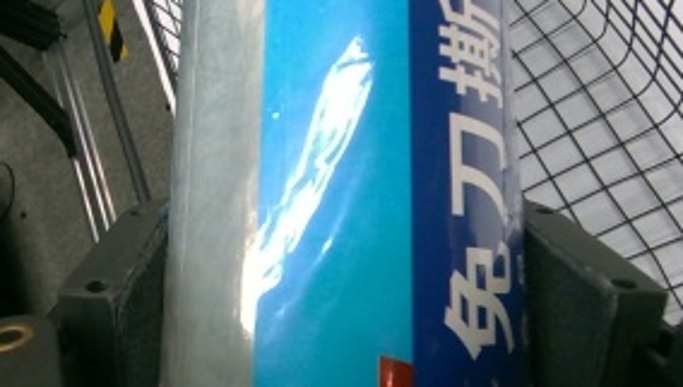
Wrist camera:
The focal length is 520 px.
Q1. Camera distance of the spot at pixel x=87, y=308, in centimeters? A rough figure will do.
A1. 6 cm.

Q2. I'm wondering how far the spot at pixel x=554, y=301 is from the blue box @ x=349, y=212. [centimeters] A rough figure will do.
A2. 4 cm.

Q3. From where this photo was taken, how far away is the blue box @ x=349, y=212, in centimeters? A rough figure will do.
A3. 6 cm.

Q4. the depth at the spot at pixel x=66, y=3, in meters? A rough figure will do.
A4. 1.35 m.

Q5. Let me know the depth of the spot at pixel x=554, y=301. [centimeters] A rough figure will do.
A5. 8 cm.

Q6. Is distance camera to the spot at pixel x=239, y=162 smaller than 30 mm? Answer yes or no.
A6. No.

